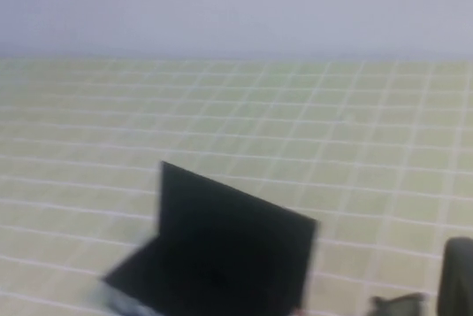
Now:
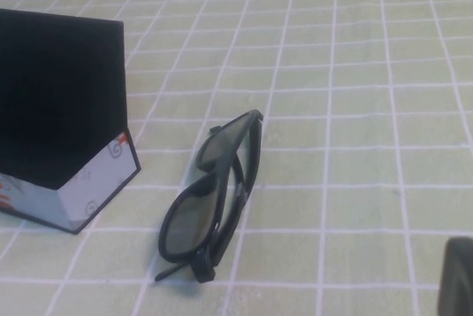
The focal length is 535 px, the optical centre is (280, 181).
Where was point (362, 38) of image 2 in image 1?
out of view
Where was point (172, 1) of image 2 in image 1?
[340, 122]
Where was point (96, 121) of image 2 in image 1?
[276, 294]
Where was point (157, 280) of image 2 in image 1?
out of view
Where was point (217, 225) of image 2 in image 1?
out of view
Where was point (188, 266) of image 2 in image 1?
out of view
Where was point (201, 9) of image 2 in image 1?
[367, 135]
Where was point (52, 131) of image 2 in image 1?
[238, 295]
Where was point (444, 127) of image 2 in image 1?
out of view
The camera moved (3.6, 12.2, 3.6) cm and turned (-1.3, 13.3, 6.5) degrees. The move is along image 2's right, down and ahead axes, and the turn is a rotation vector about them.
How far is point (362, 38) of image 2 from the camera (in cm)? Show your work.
Same point in image 1: out of view, so can't triangulate
Estimated depth ≈ 51.6 cm
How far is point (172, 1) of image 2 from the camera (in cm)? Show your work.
Same point in image 1: (340, 122)
Lens distortion: small
With the camera's turn undone = (340, 122) rotated by (1.3, -13.3, -6.5) degrees = (208, 110)
Disparity in y = 110 - 1 = 109 px
Pixels from centre = 110 - 181 = -71 px
Depth = (focal length * move down - pixels from centre * move ahead) / disparity = (535 * 12.2 - (-71) * 3.6) / 109 = (6527 - (-255.6)) / 109 = 6782.6 / 109 = 62.2 cm
